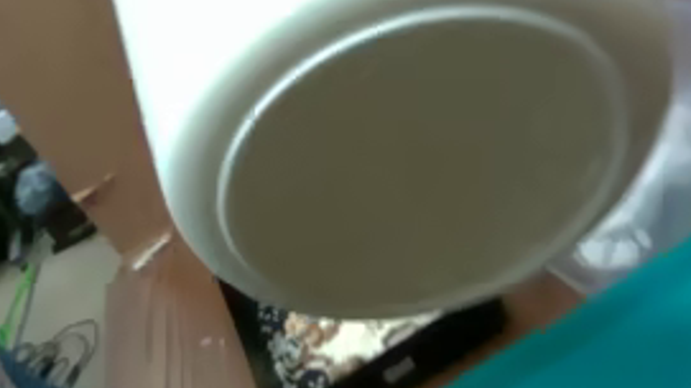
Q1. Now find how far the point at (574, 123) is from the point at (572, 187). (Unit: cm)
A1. about 1.0 cm

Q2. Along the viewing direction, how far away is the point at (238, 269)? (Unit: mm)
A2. about 98 mm

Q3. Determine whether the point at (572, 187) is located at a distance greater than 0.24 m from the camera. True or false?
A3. false

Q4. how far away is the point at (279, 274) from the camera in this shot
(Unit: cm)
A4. about 10.0 cm

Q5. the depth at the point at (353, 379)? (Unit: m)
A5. about 0.581 m

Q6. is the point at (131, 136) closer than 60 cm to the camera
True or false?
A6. false

